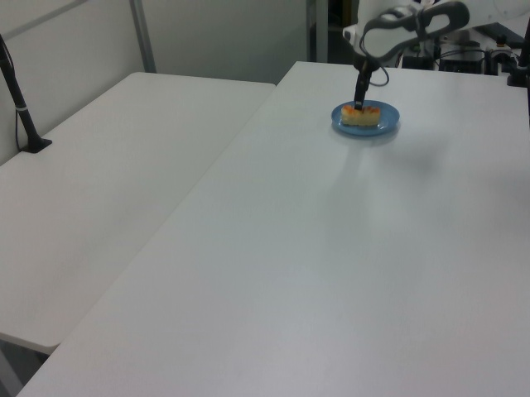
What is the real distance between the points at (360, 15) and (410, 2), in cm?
12.1
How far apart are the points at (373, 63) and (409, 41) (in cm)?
22.4
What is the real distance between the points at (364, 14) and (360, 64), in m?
0.142
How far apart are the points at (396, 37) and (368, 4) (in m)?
0.149
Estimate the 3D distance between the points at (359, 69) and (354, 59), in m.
0.030
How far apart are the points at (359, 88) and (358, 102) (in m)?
0.059
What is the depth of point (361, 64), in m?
1.343
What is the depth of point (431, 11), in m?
1.052
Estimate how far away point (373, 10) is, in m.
1.218
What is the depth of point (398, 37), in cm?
112.1
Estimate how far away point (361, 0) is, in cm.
122.9
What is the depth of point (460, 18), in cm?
102.6
